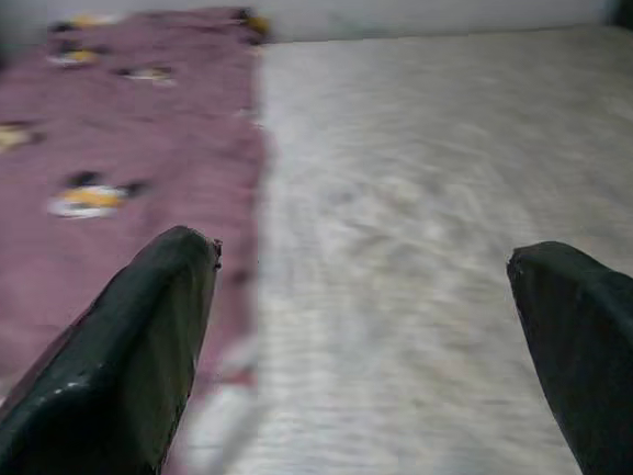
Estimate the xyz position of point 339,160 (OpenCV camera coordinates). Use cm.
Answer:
(4.3, -13.6, 79.2)

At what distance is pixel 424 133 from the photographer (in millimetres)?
858

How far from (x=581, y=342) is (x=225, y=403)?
39.4 centimetres

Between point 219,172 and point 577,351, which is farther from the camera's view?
point 219,172

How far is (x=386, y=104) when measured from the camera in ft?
3.156

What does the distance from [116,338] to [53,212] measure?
720 millimetres

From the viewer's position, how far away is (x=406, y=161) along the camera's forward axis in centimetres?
78.2

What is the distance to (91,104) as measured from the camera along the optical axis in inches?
37.31

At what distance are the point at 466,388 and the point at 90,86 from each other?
98.9cm

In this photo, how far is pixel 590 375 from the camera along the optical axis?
0.073 m

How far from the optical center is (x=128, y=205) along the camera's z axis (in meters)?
0.682

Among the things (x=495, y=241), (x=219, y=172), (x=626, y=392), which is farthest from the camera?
(x=219, y=172)

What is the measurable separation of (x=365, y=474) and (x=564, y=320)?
1.180 ft

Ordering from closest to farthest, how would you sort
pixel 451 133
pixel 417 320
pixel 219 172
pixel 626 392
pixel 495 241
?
1. pixel 626 392
2. pixel 417 320
3. pixel 495 241
4. pixel 219 172
5. pixel 451 133

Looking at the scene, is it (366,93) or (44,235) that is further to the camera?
(366,93)

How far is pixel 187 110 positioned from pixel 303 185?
349 mm

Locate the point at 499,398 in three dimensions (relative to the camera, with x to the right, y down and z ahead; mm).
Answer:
(180, 158, 434)

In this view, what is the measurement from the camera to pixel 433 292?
0.545 metres

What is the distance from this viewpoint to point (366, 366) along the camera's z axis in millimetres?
468

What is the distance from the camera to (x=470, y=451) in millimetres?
398

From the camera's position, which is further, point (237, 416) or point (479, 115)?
point (479, 115)

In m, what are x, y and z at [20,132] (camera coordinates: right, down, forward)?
(-0.574, -0.205, 0.882)

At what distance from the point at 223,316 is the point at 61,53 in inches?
39.60
